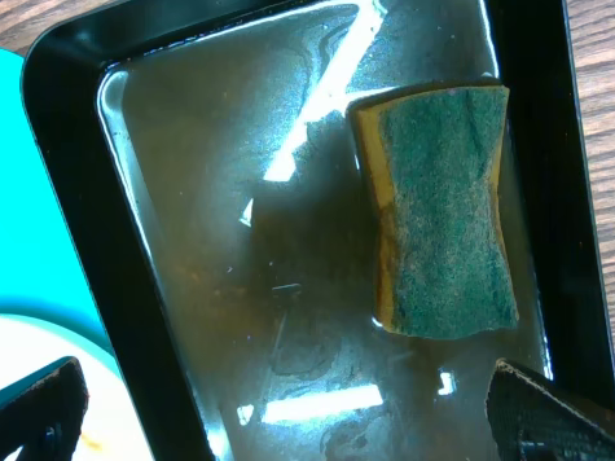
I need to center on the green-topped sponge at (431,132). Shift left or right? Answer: Right
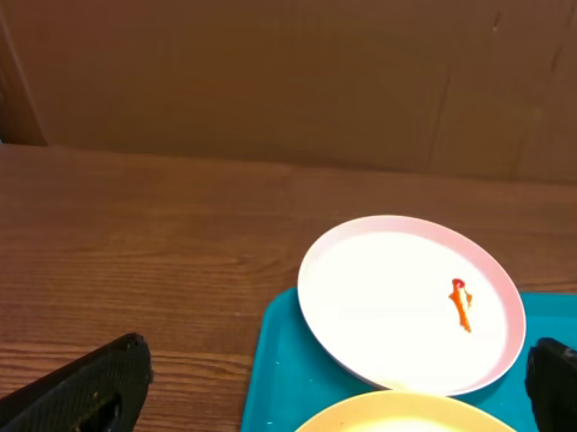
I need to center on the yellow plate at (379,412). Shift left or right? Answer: Right
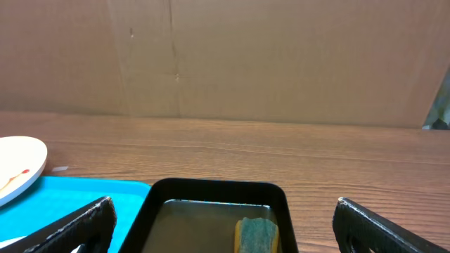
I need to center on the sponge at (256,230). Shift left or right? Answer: Right
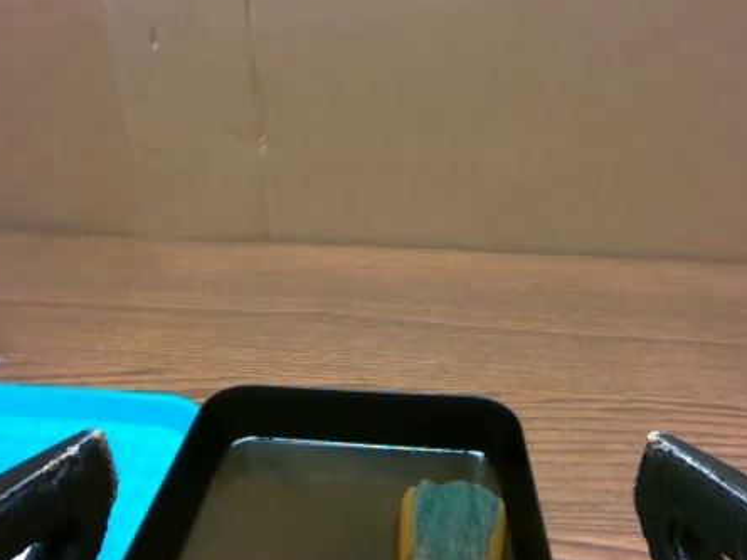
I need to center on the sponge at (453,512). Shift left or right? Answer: Right
